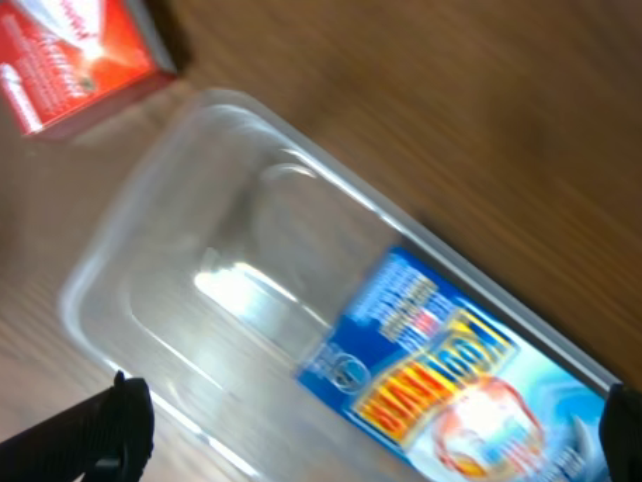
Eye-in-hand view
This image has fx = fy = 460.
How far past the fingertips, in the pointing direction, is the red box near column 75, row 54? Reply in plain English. Measured along the approach axis, the fingertips are short of the red box near column 75, row 54 by 19.9 centimetres.
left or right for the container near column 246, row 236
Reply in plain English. Horizontally, the container near column 246, row 236 is offset from the gripper to the left.
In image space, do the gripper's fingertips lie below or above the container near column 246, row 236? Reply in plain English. In the picture, the gripper's fingertips are below the container near column 246, row 236.
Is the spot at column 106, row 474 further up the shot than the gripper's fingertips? No.
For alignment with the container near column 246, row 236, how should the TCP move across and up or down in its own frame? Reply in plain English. The sideways and vertical offset from the gripper's axis to the container near column 246, row 236 is 8.3 centimetres to the left and 4.1 centimetres down.
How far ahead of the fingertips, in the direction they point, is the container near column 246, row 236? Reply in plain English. Projected onto the approach axis, the distance from the fingertips to the container near column 246, row 236 comes to 19.4 centimetres.
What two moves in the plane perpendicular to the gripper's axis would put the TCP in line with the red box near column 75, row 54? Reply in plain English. The sideways and vertical offset from the gripper's axis to the red box near column 75, row 54 is 16.7 centimetres to the left and 6.7 centimetres up.
